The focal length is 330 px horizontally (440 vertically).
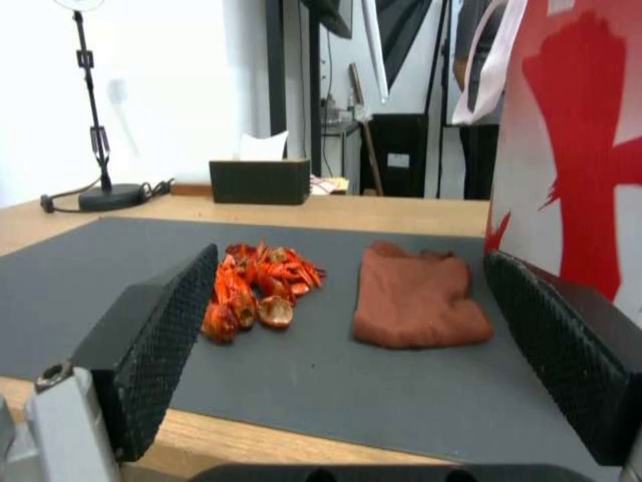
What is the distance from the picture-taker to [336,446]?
0.744ft

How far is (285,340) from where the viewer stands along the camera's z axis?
32.8cm

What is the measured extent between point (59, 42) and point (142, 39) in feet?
0.921

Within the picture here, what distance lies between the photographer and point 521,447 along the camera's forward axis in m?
0.221

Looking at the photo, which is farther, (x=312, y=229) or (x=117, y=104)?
(x=117, y=104)

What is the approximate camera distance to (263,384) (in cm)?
27.6

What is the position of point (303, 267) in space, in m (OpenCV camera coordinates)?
(-0.022, 0.025, 0.430)

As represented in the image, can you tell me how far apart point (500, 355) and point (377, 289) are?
129 millimetres

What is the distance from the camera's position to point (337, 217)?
0.696m

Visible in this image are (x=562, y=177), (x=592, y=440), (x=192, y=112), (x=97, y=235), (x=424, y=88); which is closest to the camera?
(x=592, y=440)

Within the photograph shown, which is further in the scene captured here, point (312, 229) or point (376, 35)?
point (376, 35)

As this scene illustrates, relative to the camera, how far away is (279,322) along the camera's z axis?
13.38 inches

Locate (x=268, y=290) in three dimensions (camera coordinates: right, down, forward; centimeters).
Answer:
(-6.1, 4.3, 38.2)

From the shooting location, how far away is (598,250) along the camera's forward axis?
9.31 inches

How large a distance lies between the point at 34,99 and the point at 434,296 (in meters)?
1.263

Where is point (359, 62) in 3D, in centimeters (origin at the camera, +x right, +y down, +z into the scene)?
(32.0, -110.3, 267.8)

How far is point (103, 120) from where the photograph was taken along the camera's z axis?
969mm

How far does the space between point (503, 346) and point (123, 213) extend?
2.568 ft

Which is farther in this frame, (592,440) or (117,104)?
(117,104)

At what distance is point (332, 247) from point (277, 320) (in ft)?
0.729

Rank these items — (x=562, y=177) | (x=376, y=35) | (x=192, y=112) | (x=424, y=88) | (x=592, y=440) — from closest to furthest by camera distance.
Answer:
(x=592, y=440) → (x=562, y=177) → (x=192, y=112) → (x=376, y=35) → (x=424, y=88)

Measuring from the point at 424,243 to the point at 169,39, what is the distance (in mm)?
780

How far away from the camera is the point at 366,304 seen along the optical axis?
338 millimetres
